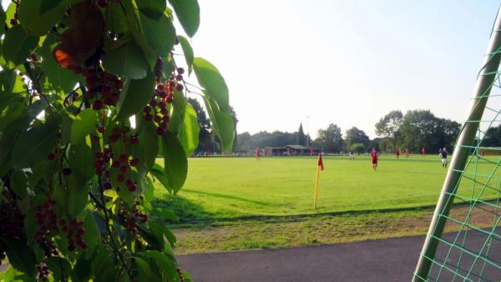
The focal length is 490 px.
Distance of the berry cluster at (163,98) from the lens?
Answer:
around 0.655 m
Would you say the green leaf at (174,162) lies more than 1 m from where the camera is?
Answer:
no
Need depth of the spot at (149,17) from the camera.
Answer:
around 0.631 m
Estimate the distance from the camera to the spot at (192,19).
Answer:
around 0.637 m
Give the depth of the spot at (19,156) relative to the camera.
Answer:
around 0.646 m
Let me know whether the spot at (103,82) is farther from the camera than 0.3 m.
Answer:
yes
